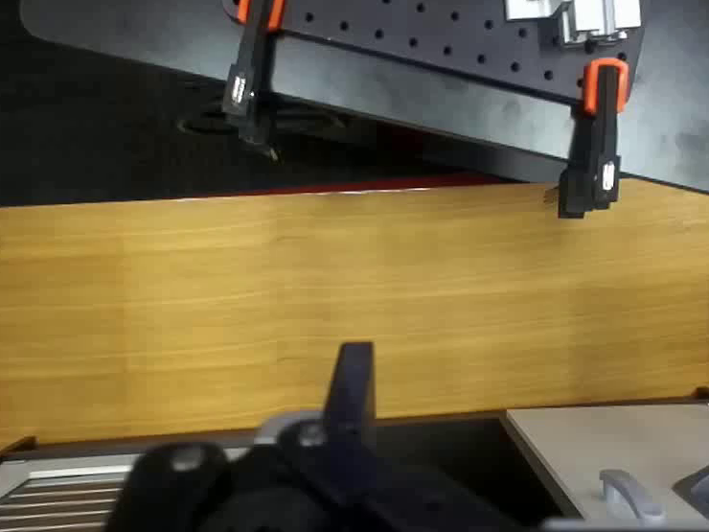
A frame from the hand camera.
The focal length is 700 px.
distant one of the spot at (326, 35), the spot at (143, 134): The spot at (143, 134).
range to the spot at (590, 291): 35.3 inches.
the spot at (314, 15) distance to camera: 20.8 inches.
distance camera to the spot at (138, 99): 50.3 inches.
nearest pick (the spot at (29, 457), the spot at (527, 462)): The spot at (527, 462).
